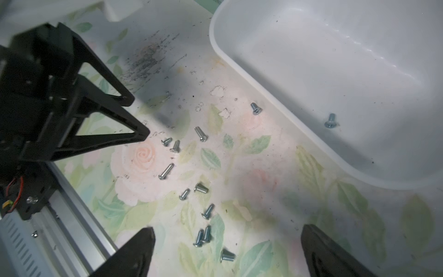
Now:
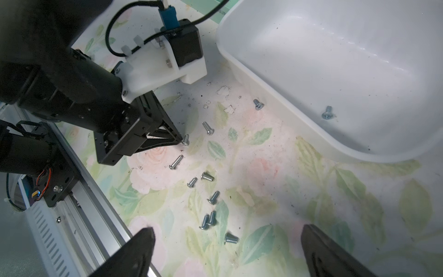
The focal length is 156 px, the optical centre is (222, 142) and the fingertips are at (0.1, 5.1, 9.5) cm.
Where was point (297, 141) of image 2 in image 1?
[297, 151]
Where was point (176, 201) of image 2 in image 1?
[167, 214]
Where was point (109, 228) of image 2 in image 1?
[94, 242]
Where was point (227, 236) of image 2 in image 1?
[223, 253]
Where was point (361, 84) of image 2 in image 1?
[366, 90]
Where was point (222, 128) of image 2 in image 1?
[216, 134]
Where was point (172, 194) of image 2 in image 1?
[162, 206]
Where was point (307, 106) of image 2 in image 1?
[309, 113]
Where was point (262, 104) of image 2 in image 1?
[260, 109]
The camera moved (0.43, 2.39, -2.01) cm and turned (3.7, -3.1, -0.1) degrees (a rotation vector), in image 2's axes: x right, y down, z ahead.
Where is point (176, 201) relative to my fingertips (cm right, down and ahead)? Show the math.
Same point in image 1: (167, 214)
Lens distortion: small
With the camera's turn undone = (167, 214) rotated by (-3.7, 3.1, 0.1) degrees = (175, 225)
Disparity in y = 225 - 201 = 24 px
Pixels from centre = 225 - 142 = 83 px
Depth = (focal length · move down - pixels from centre · move ahead) / disparity = (156 · 2.39 - 83 · (-2.01)) / 24 = (372.84 - (-166.83)) / 24 = 539.67 / 24 = 22.5 cm
Right of the camera ≈ -6.7 cm
Down from the camera ≈ 7.9 cm
From the fingertips = (right, down, depth) - fingertips = (-6.7, 7.9, 22.5) - (0.1, 5.1, 9.5) = (-6.8, 2.8, 13.0) cm
If I closed now, would that point be between the fingertips? no
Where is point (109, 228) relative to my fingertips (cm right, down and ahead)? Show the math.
Same point in image 1: (94, 242)
Lens distortion: small
With the camera's turn undone = (94, 242) rotated by (-3.7, 3.1, 0.1) degrees = (102, 252)
Disparity in y = 252 - 228 = 24 px
Pixels from centre = 252 - 142 = 110 px
Depth = (focal length · move down - pixels from centre · move ahead) / disparity = (156 · 2.39 - 110 · (-2.01)) / 24 = (372.84 - (-221.1)) / 24 = 593.94 / 24 = 24.7 cm
Right of the camera ≈ -17.8 cm
Down from the camera ≈ 12.6 cm
From the fingertips = (right, down, depth) - fingertips = (-17.8, 12.6, 24.7) - (0.1, 5.1, 9.5) = (-17.9, 7.5, 15.2) cm
If I closed now, would that point be between the fingertips? no
